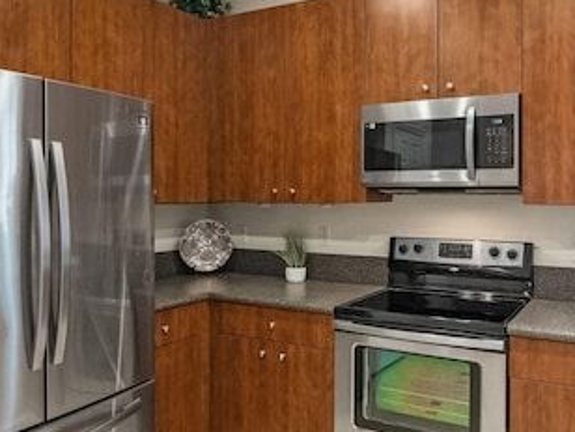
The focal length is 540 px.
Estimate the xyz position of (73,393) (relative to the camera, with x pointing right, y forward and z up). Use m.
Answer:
(-0.70, 1.98, -0.60)

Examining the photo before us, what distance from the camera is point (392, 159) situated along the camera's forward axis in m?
2.53

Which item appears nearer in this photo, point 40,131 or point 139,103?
point 40,131

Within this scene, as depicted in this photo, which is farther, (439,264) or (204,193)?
(204,193)

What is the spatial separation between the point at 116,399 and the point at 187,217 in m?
1.57

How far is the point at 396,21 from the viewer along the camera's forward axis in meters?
2.54

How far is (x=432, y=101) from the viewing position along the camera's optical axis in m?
2.40

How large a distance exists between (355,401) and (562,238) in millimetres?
1233

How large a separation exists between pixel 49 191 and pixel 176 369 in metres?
1.20

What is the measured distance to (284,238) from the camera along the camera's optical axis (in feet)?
10.9

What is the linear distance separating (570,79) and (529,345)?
3.60 feet

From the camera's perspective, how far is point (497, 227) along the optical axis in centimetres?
257

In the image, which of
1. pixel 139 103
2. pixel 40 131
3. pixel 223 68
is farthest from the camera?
pixel 223 68

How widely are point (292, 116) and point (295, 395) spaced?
1421mm

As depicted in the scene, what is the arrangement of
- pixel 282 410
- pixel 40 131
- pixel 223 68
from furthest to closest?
pixel 223 68, pixel 282 410, pixel 40 131

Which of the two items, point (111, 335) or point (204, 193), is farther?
point (204, 193)

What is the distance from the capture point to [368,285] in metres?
2.97

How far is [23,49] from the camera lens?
2457mm

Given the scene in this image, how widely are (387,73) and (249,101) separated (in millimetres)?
847

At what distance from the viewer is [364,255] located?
9.94ft

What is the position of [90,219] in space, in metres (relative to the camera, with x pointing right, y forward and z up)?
(-0.66, 2.03, -0.01)

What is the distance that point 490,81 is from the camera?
7.47 ft

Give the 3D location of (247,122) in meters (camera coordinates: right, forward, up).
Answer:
(-0.19, 3.09, 0.52)
